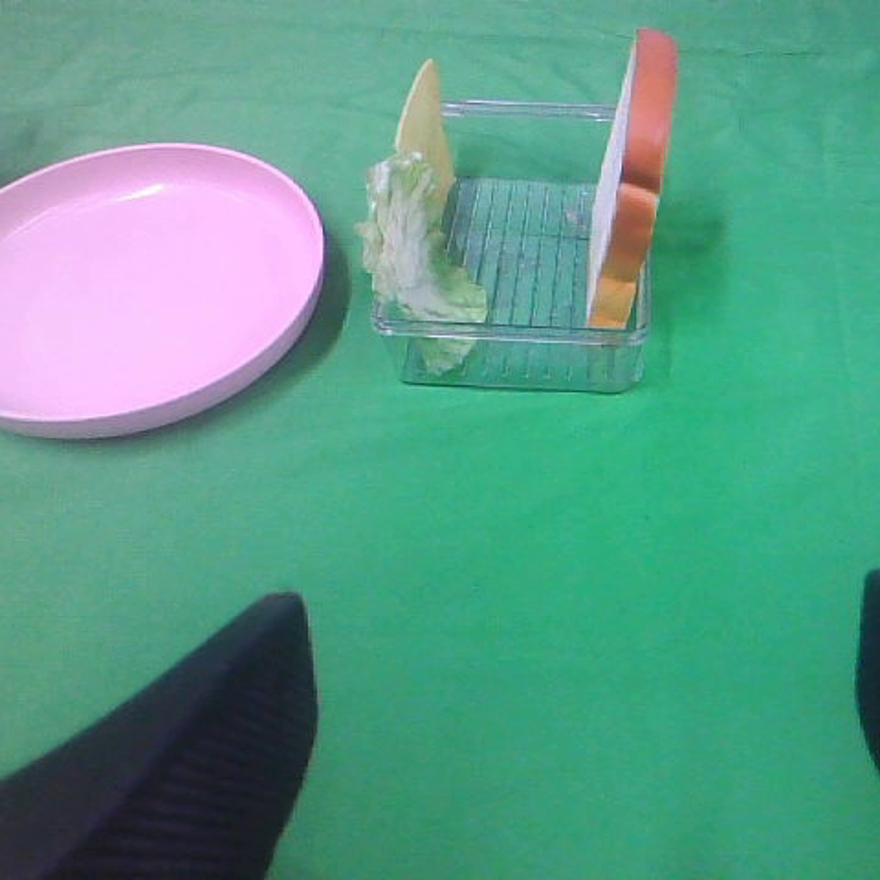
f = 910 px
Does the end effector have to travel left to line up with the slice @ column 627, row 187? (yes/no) no
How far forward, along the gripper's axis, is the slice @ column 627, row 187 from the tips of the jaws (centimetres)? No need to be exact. 32 centimetres
